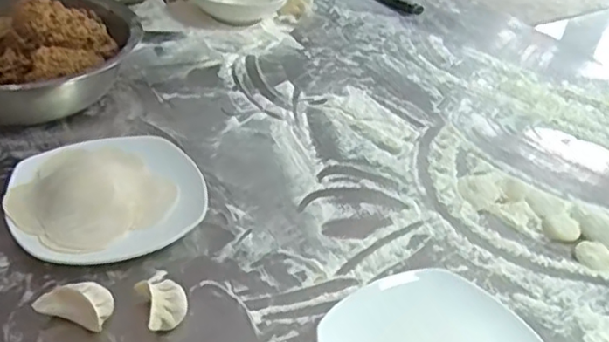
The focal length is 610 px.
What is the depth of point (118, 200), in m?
0.59
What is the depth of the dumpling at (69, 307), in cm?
50.5
